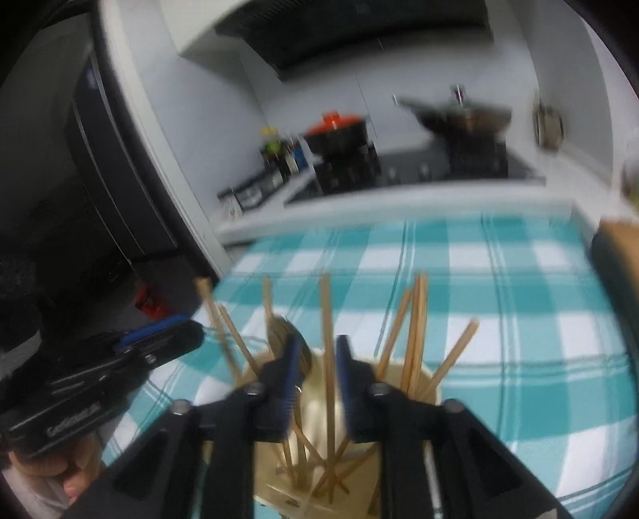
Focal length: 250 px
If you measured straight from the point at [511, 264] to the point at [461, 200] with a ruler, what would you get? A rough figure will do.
18 cm
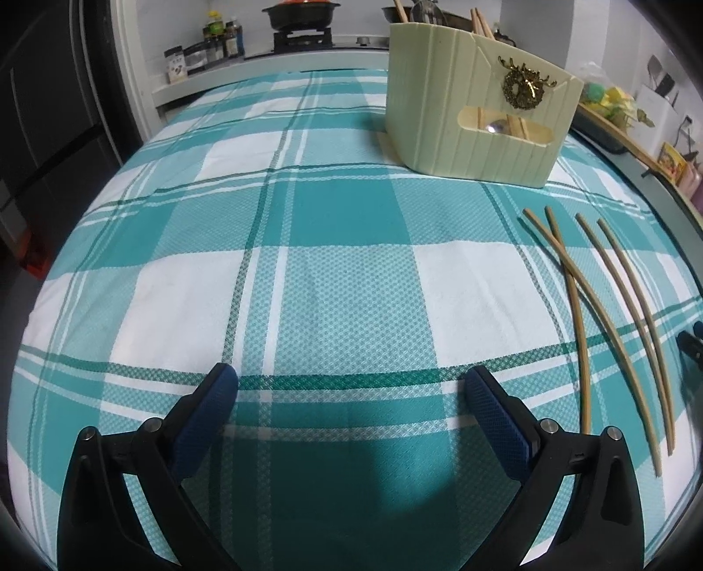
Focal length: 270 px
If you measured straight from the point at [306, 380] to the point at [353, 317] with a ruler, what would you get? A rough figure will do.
4 cm
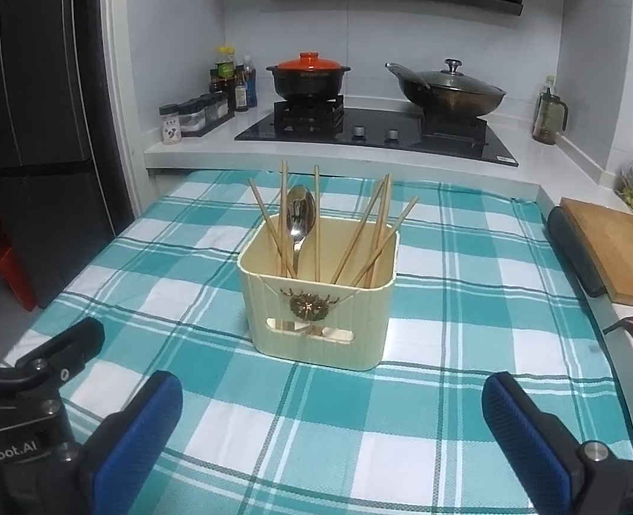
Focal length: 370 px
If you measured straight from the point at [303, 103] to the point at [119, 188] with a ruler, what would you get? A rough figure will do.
59 cm
